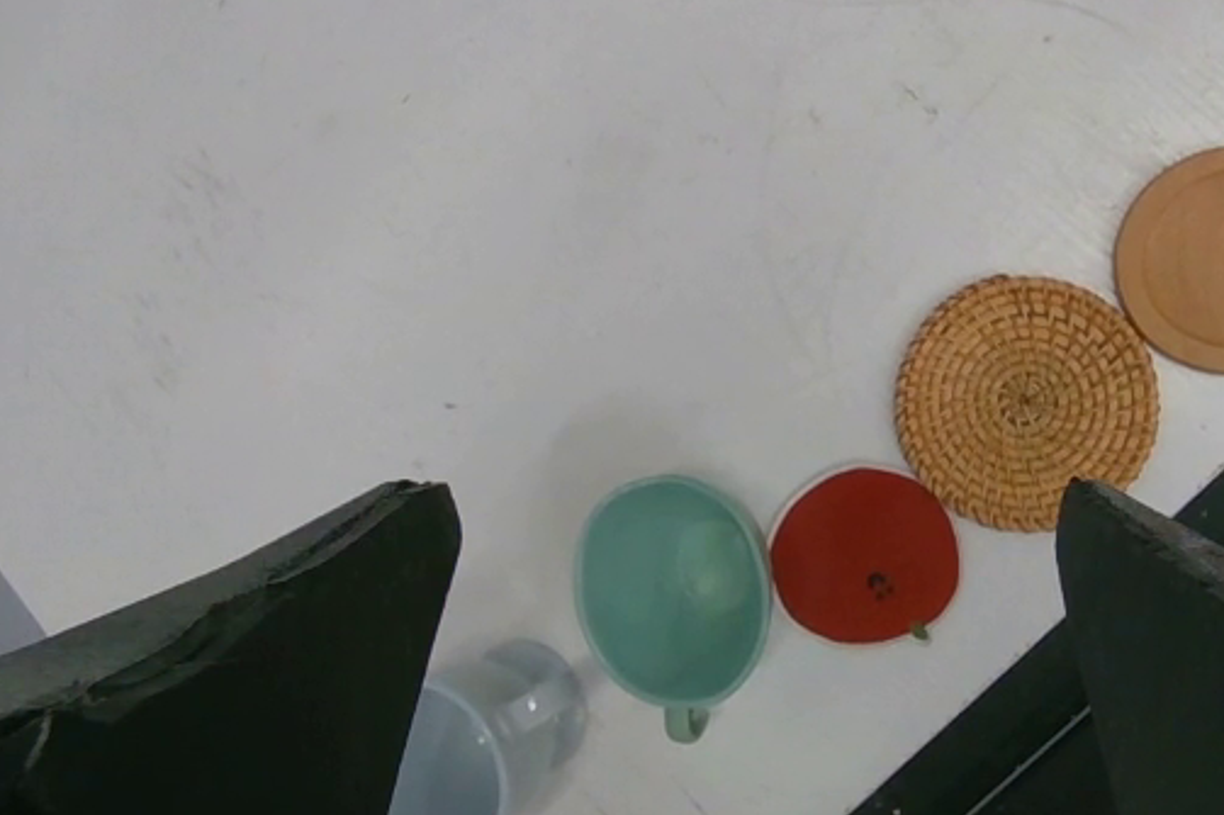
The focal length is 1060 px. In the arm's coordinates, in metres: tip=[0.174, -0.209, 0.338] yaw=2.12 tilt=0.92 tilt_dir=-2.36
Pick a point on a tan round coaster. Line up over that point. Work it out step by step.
Tan round coaster: pixel (1028, 397)
Spot straight below the gripper: (981, 424)
Error right in the image ≈ 0.019 m
Error up in the image ≈ 0.012 m
Image right, in the arm's axes = (cos(yaw), sin(yaw)) = (cos(2.12), sin(2.12)) = (-0.522, 0.853)
Image up, in the arm's axes = (-sin(yaw), cos(yaw)) = (-0.853, -0.522)
Move = error right × image right + error up × image up = 0.019 × (-0.522, 0.853) + 0.012 × (-0.853, -0.522) = (-0.020, 0.010) m
Target = tip + move = (0.174, -0.209) + (-0.020, 0.010) = (0.154, -0.199) m
Distance to move = √((-0.020)² + 0.010²) = 0.022 m
Already lined up (within 0.02 m)? 0.022 ≥ 0.02, so no
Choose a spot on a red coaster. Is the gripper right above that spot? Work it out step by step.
Red coaster: pixel (862, 534)
Spot straight below the gripper: (981, 424)
Error right in the image ≈ -0.052 m
Error up in the image ≈ -0.049 m
Image right, in the arm's axes = (cos(yaw), sin(yaw)) = (cos(2.12), sin(2.12)) = (-0.522, 0.853)
Image up, in the arm's axes = (-sin(yaw), cos(yaw)) = (-0.853, -0.522)
Move = error right × image right + error up × image up = -0.052 × (-0.522, 0.853) + (-0.049) × (-0.853, -0.522) = (0.069, -0.019) m
Target = tip + move = (0.174, -0.209) + (0.069, -0.019) = (0.243, -0.228) m
Distance to move = √(0.069² + (-0.019)²) = 0.072 m
Lined up (within 0.02 m)? 0.072 ≥ 0.02, so no
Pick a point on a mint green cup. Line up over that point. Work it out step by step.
Mint green cup: pixel (670, 570)
Spot straight below the gripper: (981, 424)
Error right in the image ≈ -0.140 m
Error up in the image ≈ -0.068 m
Image right, in the arm's axes = (cos(yaw), sin(yaw)) = (cos(2.12), sin(2.12)) = (-0.522, 0.853)
Image up, in the arm's axes = (-sin(yaw), cos(yaw)) = (-0.853, -0.522)
Move = error right × image right + error up × image up = -0.140 × (-0.522, 0.853) + (-0.068) × (-0.853, -0.522) = (0.131, -0.084) m
Target = tip + move = (0.174, -0.209) + (0.131, -0.084) = (0.305, -0.293) m
Distance to move = √(0.131² + (-0.084)²) = 0.156 m
Already lined up (within 0.02 m)? 0.156 ≥ 0.02, so no
